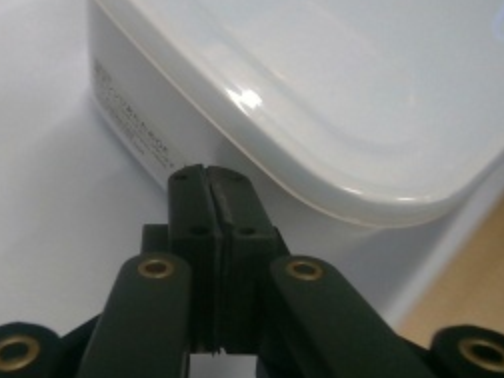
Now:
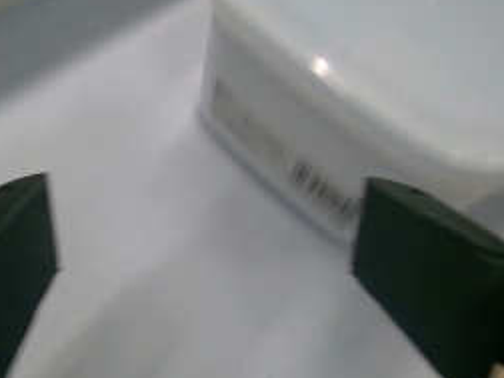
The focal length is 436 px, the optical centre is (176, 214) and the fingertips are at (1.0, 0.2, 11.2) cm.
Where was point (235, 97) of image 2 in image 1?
[114, 82]
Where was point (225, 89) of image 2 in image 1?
[105, 71]
